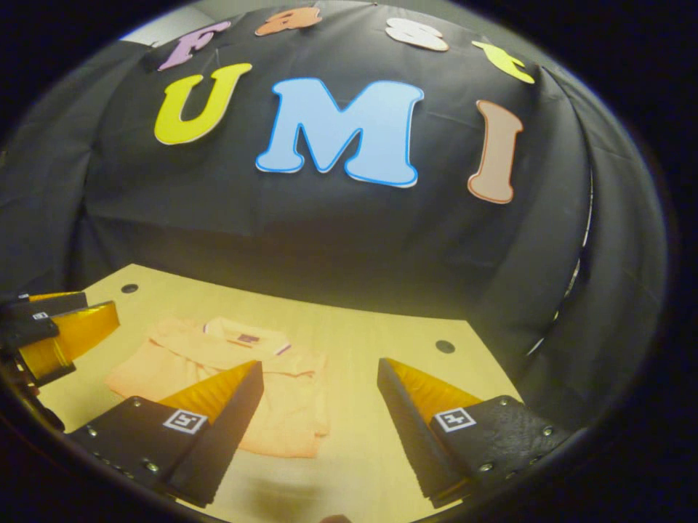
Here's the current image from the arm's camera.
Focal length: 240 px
- depth from camera for the pale orange collared shirt @ <283, 396>
Answer in cm. No need to be exact.
= 29
- What distance separates the pale orange collared shirt @ <283, 396> from the wooden table @ <363, 341>? Answer in cm. No need to be exact.
= 23
- What's the distance between the surface at <195, 253> and the surface at <344, 229>? Answer in cm. No need to be exact.
= 40
- Depth-wise, which is further back, the surface at <511, 327> or the wooden table @ <363, 341>?
= surface at <511, 327>
